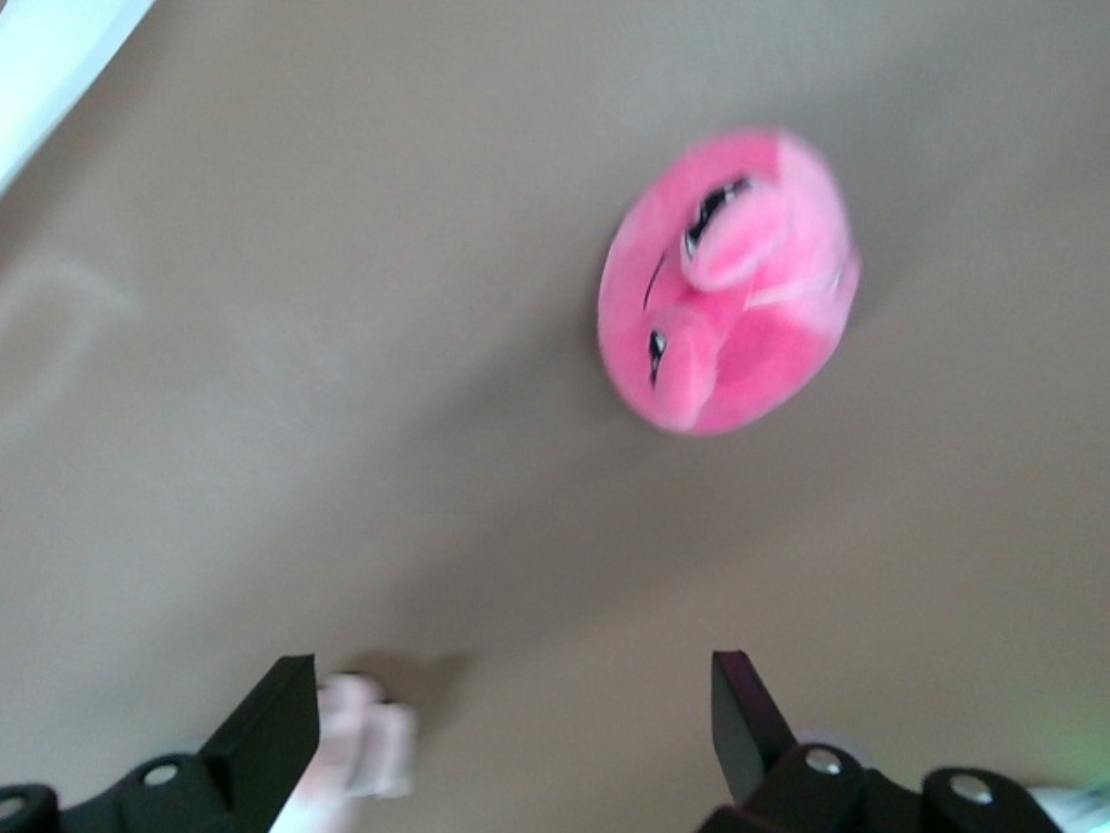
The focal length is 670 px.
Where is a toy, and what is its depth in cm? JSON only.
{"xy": [731, 278], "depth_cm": 32.8}
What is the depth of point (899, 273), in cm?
46.9
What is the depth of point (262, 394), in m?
0.586
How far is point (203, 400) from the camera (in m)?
0.598
